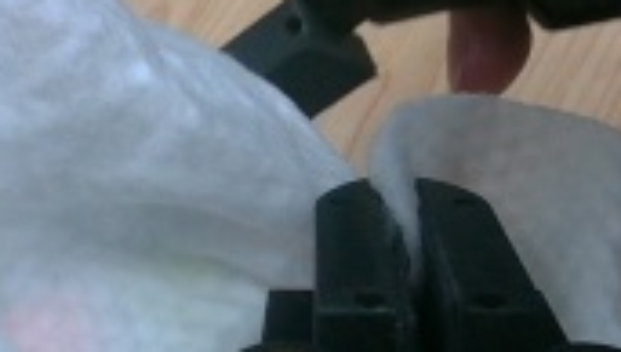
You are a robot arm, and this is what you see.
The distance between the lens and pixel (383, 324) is 7.5 centimetres.
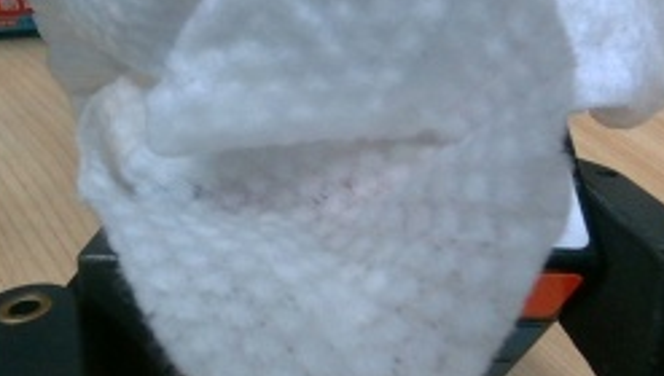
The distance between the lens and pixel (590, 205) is 9.0 centimetres.
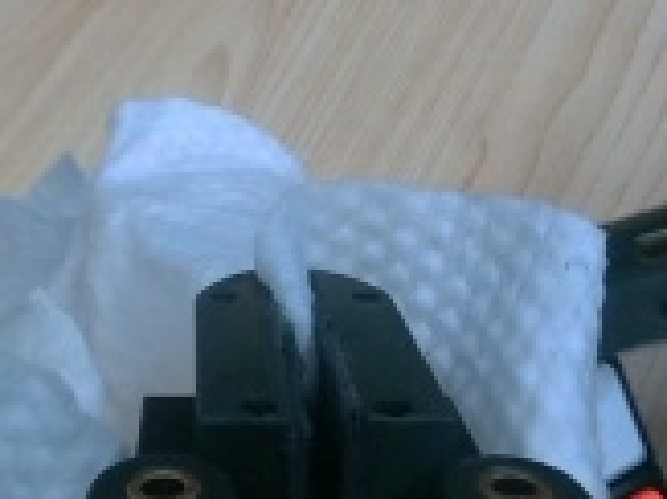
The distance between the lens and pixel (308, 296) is 10.3 centimetres.
